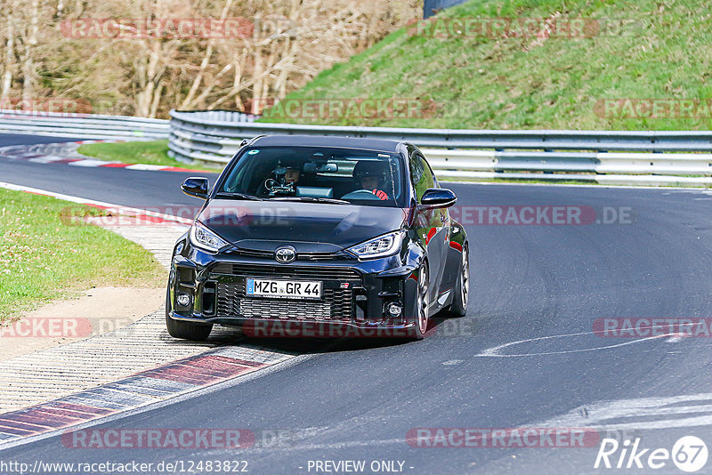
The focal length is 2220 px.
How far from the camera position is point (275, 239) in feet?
53.7

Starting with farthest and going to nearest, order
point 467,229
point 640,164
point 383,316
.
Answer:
1. point 640,164
2. point 467,229
3. point 383,316

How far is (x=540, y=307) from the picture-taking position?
66.5 feet

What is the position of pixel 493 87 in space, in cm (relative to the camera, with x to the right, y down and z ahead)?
(395, -431, 6372)

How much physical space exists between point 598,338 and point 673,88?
133 ft

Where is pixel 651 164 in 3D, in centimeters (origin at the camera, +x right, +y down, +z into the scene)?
(593, -148, 4459)

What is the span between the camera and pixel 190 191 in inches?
732

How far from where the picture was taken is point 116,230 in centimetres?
3025

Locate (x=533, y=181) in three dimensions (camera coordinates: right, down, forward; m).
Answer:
(3.78, -1.20, 47.19)

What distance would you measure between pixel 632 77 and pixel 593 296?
38725 mm

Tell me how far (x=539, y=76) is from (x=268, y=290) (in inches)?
1868

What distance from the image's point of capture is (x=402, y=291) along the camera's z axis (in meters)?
16.5

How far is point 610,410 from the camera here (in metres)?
12.7

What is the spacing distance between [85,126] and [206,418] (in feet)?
216

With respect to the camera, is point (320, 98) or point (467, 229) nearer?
point (467, 229)

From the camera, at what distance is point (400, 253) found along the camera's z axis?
16703 millimetres

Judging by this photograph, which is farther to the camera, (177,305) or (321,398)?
(177,305)

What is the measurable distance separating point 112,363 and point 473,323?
4.32m

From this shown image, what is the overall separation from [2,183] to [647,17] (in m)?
28.7

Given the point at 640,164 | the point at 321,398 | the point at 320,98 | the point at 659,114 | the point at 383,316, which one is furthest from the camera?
the point at 320,98

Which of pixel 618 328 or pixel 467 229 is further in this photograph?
pixel 467 229

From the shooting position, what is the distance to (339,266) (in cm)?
1617

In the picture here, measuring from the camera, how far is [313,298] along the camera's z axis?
636 inches
